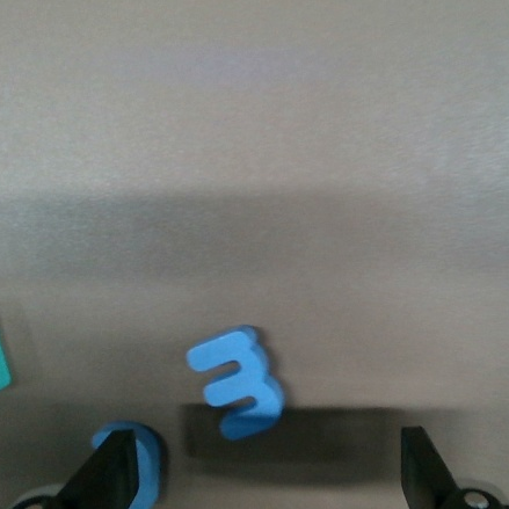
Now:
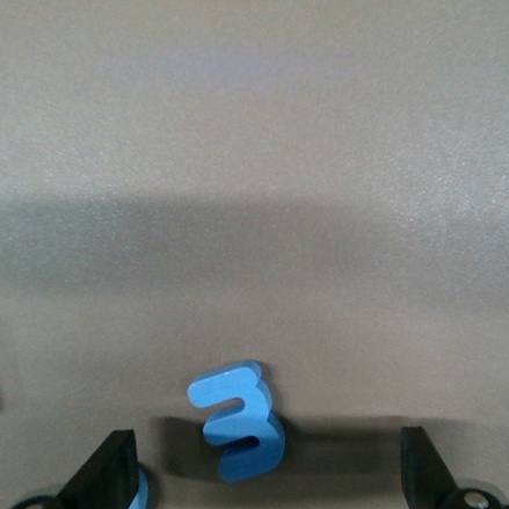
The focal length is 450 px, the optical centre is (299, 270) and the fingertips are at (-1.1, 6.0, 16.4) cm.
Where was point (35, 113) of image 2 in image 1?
[28, 103]
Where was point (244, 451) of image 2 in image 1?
[243, 411]
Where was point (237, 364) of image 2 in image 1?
[231, 329]
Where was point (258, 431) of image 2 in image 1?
[255, 391]
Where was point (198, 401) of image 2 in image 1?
[198, 366]
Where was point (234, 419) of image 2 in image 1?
[232, 381]
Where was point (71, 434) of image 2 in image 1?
[86, 404]
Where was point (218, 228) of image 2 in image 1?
[219, 216]
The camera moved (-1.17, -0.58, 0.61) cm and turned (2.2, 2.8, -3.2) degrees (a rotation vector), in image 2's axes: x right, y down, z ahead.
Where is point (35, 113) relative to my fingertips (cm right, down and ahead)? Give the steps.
Same point in image 1: (28, 103)
Lens distortion: small
Without the rotation = (28, 103) rotated by (-2.2, -2.8, 3.2) degrees = (11, 102)
Shift in x = 11 − 35 = -24 px
Pixels from centre = 11 − 299 = -288 px
Depth = (focal length × move right − pixels from centre × move ahead) ÷ shift = (450 × (-1.17) − (-288) × 0.61) ÷ (-24) = (-526.5 − (-175.68)) ÷ (-24) = -350.82 ÷ (-24) = 14.6 cm
Right of the camera ≈ -8.7 cm
Down from the camera ≈ -5.2 cm
From the fingertips = (right, down, depth) − fingertips = (-8.7, -5.2, 14.6) − (-1.1, 6.0, 16.4) = (-7.6, -11.2, -1.8) cm
Between the fingers? no
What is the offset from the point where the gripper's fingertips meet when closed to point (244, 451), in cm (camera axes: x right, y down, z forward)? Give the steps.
Same point in image 1: (243, 411)
Lens distortion: small
Without the rotation = (243, 411) rotated by (-2.2, -2.8, 3.2) degrees = (211, 427)
Shift in x = 211 − 244 = -33 px
Pixels from centre = 211 − 299 = -88 px
Depth = (focal length × move right − pixels from centre × move ahead) ÷ shift = (450 × (-1.17) − (-88) × 0.61) ÷ (-33) = (-526.5 − (-53.68)) ÷ (-33) = -472.82 ÷ (-33) = 14.3 cm
Right of the camera = (x − centre x) × depth ÷ focal length = (244 − 299) × 14.3 ÷ 450 = -1.7 cm
Down from the camera = (y − centre y) × depth ÷ focal length = (451 − 270) × 14.3 ÷ 450 = 5.8 cm
From the fingertips = (right, down, depth) − fingertips = (-1.7, 5.8, 14.3) − (-1.1, 6.0, 16.4) = (-0.6, -0.2, -2.1) cm
Between the fingers? yes
